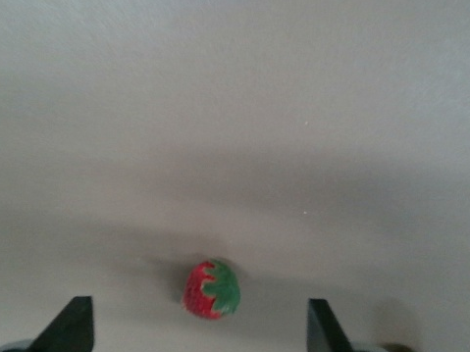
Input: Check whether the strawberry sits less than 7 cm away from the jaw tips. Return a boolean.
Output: true
